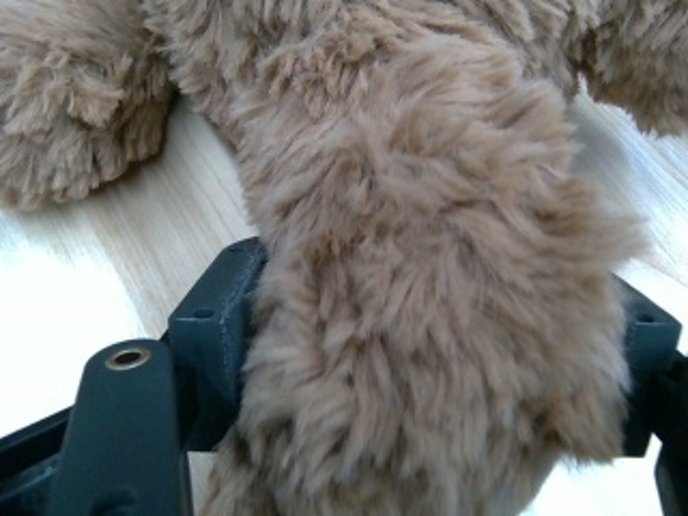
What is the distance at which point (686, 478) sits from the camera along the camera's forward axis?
6.4 centimetres

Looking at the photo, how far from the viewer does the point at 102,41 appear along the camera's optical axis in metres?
0.122

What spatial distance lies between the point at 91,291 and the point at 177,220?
3.3 centimetres

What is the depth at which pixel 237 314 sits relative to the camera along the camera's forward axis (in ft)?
0.253

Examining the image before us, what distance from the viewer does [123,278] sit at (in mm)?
142

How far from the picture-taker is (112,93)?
0.406 feet

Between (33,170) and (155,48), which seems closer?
(33,170)

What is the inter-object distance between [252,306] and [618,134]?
0.667 ft

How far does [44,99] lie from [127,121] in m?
0.033

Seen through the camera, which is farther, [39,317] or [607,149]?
[607,149]

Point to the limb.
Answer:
[422, 267]

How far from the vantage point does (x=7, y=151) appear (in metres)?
0.113

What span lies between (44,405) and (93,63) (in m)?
0.089

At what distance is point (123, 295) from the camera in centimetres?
13.9

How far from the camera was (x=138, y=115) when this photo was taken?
0.146 m

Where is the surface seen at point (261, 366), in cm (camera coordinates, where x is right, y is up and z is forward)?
(-1.3, -1.7, 7.4)

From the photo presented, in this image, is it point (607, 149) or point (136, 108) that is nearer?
point (136, 108)

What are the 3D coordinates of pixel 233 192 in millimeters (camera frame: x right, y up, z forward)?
(-38, 22, 162)
